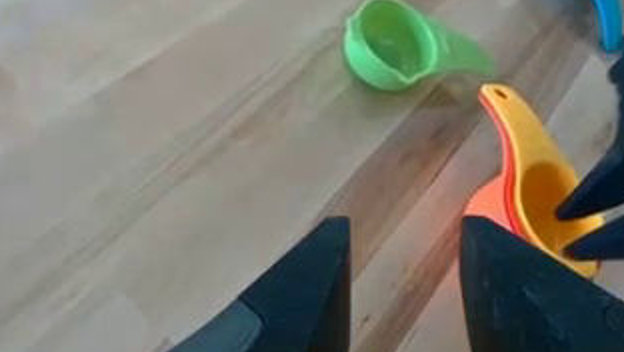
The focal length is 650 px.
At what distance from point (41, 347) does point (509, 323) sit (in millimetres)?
270

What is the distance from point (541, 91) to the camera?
1.774 ft

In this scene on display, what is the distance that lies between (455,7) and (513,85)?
0.271 feet

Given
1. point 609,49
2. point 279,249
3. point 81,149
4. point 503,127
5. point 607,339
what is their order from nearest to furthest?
1. point 607,339
2. point 81,149
3. point 279,249
4. point 503,127
5. point 609,49

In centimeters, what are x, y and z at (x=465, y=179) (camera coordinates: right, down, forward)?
(11.0, 0.2, 45.8)

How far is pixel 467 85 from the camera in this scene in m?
0.501

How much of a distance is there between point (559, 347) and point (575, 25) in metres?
0.610

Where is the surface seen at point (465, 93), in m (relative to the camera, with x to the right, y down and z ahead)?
(0.120, -0.065, 0.496)

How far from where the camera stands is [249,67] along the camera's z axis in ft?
1.366

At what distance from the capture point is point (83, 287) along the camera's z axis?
32.1 centimetres

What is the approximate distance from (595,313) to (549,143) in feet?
1.235

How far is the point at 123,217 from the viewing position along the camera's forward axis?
342 millimetres

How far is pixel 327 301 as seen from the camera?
0.075 meters

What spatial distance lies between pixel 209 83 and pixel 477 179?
0.202 metres

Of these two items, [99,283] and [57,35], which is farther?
[57,35]

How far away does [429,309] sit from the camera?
400 millimetres

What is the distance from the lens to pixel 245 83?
0.410 meters

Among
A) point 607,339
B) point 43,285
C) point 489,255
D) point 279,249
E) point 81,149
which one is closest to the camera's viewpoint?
point 607,339

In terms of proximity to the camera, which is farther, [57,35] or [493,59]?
[493,59]

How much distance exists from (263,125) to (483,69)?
0.185 meters

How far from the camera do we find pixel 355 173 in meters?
0.419

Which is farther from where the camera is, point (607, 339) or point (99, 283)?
point (99, 283)

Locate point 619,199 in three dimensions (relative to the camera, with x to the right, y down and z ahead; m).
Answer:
(0.178, 0.013, 0.364)
